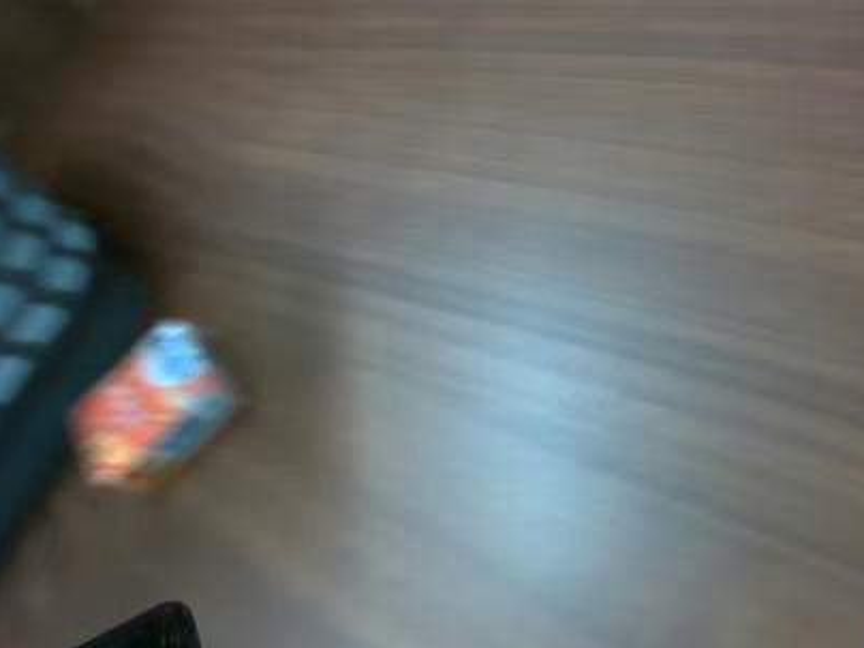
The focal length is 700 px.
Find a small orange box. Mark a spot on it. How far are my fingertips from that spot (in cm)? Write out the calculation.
Where the fingertips would meet: pixel (533, 638), depth ~ 9.5 cm
Small orange box: pixel (152, 409), depth ~ 32.3 cm
Forward = object depth - fingertip depth = 32.3 - 9.5 = 22.8 cm
Right of the fingertips ~ -17.9 cm
Down from the fingertips ~ -2.3 cm
Distance = sqrt(forward**2 + right**2 + down**2) = sqrt(22.8**2 + (-17.9)**2 + (-2.3)**2) = 29.1 cm
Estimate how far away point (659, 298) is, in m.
0.266
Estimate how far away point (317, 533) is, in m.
0.293
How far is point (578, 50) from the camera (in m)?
0.329
